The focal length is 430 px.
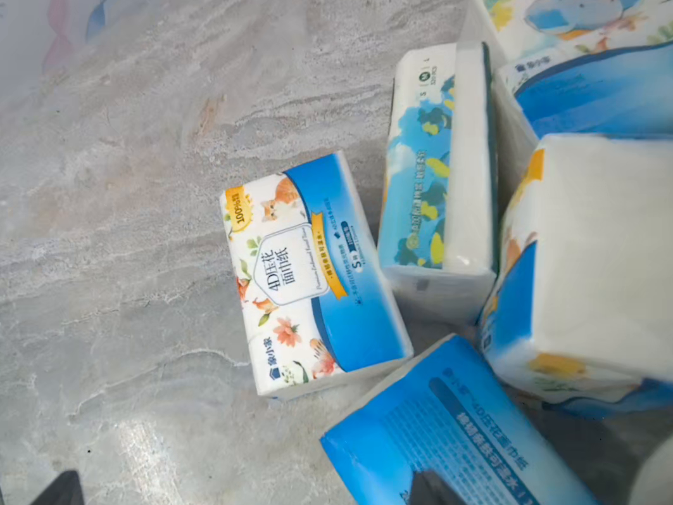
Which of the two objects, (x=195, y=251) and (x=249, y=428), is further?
(x=195, y=251)

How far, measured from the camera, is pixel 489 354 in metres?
0.23

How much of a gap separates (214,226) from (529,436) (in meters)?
0.26

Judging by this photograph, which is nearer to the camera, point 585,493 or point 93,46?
point 585,493

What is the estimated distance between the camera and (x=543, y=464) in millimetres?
224

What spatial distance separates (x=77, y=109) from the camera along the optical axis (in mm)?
426

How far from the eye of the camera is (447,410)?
233mm

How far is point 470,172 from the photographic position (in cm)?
25.7

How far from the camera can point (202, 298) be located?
13.15 inches

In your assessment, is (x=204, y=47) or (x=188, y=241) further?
(x=204, y=47)

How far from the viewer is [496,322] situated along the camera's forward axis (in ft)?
0.74

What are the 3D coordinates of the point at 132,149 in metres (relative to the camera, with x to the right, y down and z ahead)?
(-0.207, -0.097, 0.397)

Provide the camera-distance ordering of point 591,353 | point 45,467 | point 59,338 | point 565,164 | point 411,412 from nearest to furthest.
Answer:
point 591,353, point 565,164, point 411,412, point 45,467, point 59,338

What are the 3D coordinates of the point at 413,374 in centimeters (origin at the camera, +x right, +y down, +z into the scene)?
(3.8, 6.1, 24.2)

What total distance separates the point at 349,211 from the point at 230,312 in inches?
4.93

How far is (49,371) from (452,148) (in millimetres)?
347

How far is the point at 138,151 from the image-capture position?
39.6cm

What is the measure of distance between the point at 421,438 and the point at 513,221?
0.11 meters

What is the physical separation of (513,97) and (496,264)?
9.9 cm

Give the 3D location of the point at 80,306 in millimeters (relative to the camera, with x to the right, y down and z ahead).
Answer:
(-227, 45, 340)

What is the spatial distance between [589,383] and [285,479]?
0.18 metres

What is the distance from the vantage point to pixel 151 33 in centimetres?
45.4

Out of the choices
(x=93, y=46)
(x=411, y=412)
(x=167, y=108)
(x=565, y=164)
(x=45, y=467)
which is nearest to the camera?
(x=565, y=164)
